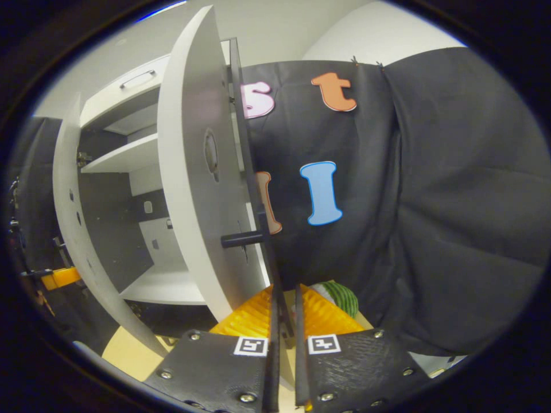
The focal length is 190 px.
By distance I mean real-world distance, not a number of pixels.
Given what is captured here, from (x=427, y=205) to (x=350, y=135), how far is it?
1.079 feet

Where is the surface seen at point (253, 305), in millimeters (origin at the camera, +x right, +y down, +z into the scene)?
(-14, 67, 96)

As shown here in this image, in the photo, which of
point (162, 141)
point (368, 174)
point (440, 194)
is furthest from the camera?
point (368, 174)

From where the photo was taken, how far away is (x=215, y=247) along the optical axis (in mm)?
85

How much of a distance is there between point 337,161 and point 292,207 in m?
0.22

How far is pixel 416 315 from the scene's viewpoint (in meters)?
0.47

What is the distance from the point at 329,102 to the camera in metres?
0.49

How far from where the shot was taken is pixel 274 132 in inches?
21.87

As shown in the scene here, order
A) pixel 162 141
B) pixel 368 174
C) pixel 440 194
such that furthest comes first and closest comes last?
pixel 368 174 → pixel 440 194 → pixel 162 141

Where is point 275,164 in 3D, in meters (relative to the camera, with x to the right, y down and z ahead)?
(-0.002, -0.152, 0.571)

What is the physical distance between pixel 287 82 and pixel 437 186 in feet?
2.02

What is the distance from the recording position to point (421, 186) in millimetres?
392

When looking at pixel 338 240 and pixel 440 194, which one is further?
pixel 338 240

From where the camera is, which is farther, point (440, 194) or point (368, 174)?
point (368, 174)

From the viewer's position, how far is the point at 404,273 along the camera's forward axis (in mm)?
540

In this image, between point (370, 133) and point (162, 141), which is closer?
point (162, 141)

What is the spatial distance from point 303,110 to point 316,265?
2.003 feet

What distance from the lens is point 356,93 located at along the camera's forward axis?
452 millimetres

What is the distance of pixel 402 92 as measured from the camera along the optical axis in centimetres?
34.1

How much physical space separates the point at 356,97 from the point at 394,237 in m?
0.56

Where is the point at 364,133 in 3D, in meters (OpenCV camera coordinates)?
(0.266, -0.256, 0.473)

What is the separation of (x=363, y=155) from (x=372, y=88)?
0.896 ft

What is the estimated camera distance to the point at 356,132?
48.7 cm
